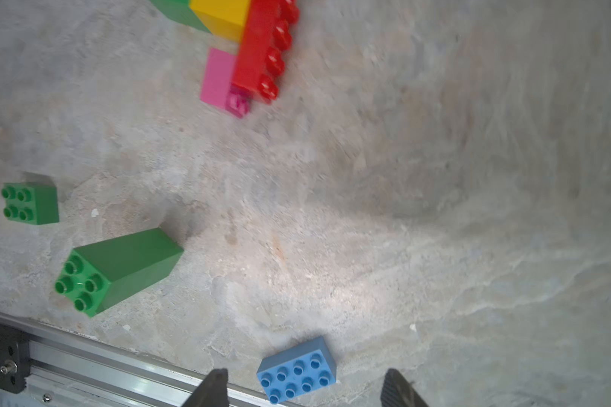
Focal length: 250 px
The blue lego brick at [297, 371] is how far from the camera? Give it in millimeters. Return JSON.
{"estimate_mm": 218}
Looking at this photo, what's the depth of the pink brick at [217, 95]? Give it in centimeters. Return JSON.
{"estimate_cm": 17.5}
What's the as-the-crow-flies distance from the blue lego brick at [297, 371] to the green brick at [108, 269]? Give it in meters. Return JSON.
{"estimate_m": 0.160}
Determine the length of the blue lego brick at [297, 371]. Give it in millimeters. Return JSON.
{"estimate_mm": 66}
